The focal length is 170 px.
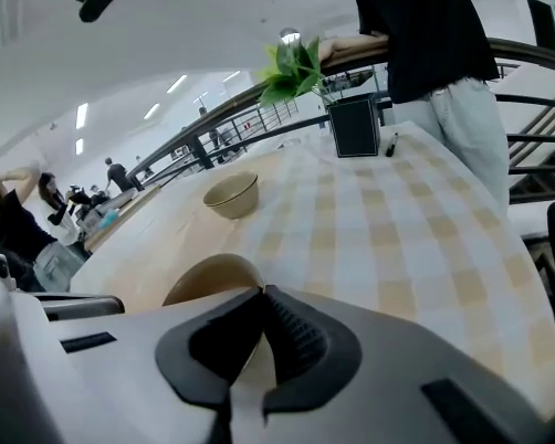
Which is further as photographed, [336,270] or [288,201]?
[288,201]

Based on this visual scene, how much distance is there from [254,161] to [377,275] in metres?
0.525

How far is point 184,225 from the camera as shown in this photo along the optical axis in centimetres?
37.8

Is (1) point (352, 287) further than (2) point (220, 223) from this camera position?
No

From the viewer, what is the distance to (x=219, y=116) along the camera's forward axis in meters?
0.750

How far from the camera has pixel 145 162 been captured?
129.3 cm

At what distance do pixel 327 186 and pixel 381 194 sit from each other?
9.5 centimetres

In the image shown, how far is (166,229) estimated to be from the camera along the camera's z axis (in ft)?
1.328

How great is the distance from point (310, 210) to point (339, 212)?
47mm

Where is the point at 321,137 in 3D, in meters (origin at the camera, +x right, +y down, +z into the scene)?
(0.150, -0.278, 0.507)

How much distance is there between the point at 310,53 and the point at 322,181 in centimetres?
24.0

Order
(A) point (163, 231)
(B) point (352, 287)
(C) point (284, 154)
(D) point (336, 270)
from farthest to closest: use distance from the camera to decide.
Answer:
1. (C) point (284, 154)
2. (A) point (163, 231)
3. (D) point (336, 270)
4. (B) point (352, 287)

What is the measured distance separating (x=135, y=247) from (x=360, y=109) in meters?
0.658

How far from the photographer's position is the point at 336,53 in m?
0.418

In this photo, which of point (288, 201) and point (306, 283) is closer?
point (306, 283)

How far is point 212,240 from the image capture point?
0.950ft

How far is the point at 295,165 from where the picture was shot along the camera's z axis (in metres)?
0.410

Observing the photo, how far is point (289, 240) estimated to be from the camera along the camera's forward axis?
22.8 cm

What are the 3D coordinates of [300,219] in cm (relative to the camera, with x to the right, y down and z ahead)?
(3.4, -0.4, 25.2)

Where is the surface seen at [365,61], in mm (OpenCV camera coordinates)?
(337, -566, 409)

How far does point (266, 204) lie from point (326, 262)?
172 millimetres

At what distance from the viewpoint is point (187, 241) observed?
0.318 meters

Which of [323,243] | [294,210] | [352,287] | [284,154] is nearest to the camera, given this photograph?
[352,287]
